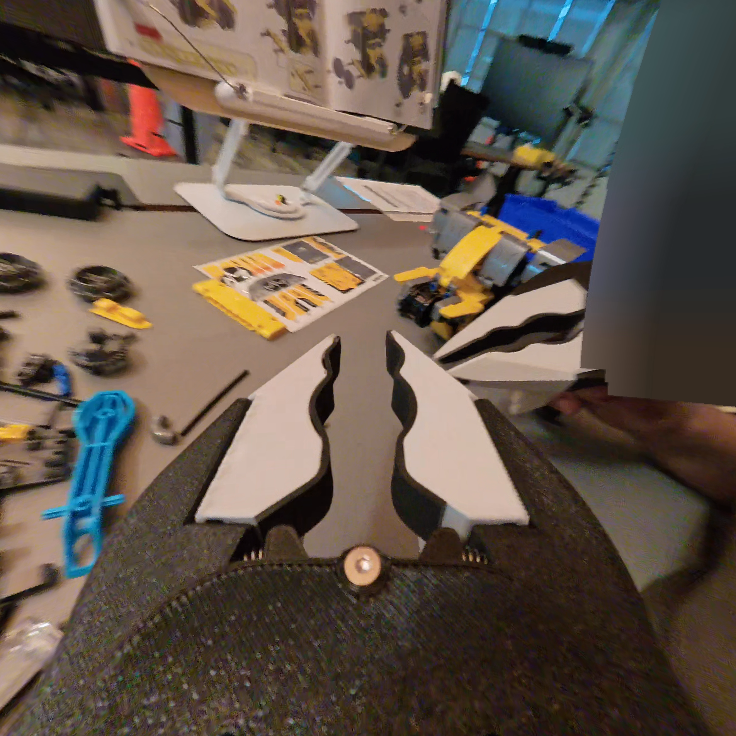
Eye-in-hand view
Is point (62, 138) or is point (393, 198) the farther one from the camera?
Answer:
Farther: point (62, 138)
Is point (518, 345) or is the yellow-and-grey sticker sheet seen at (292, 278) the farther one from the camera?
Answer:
Farther: the yellow-and-grey sticker sheet seen at (292, 278)
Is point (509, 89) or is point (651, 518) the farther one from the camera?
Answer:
Farther: point (509, 89)
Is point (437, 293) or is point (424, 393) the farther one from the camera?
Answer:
Farther: point (437, 293)
